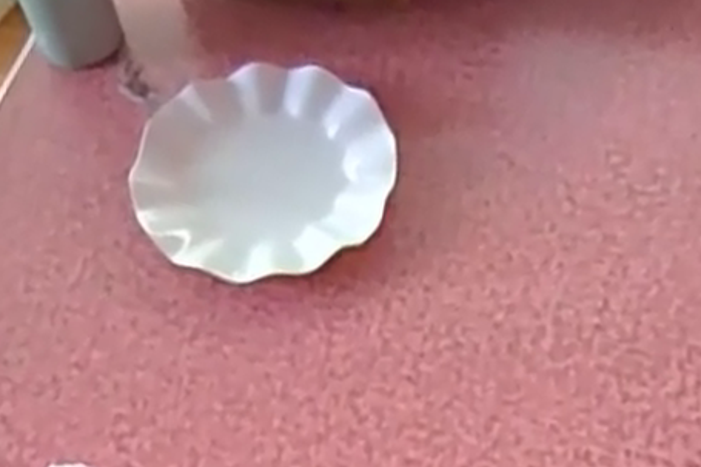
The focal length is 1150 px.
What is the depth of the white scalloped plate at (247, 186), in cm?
82.6
